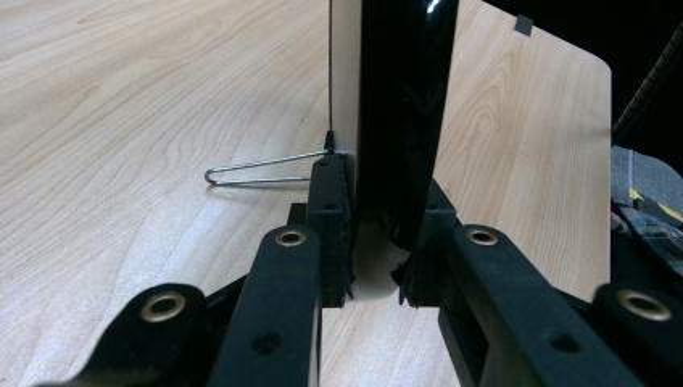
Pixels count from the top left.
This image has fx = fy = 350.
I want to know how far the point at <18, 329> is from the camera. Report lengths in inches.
5.7 in

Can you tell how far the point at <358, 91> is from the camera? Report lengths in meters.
0.064 m

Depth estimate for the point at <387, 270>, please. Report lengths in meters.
0.084 m

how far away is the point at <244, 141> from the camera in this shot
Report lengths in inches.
9.0 in

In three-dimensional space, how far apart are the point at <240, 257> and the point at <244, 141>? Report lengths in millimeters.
82 mm

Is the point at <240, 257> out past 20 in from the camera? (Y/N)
N

